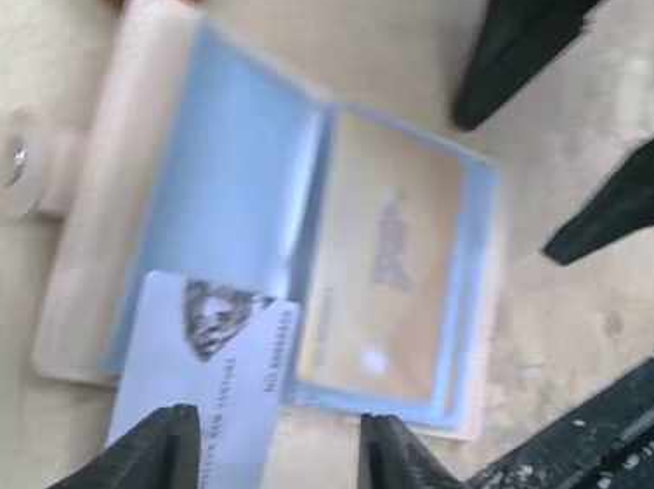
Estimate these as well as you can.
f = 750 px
- What is the longest measurement of the yellow credit card at column 373, row 330, in centimeters? Number only.
= 8.6
- Calculate the distance from the yellow credit card at column 373, row 330 to the beige card holder at column 82, row 179. Measure in centimeters. Number only.
= 9.9
- Which is further off, the beige card holder at column 82, row 179 or the yellow credit card at column 373, row 330?
= yellow credit card
